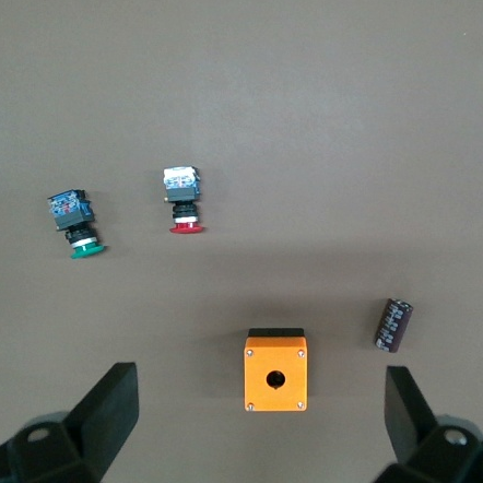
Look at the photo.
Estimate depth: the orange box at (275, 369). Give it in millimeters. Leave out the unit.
489

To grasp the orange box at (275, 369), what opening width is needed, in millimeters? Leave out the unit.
73

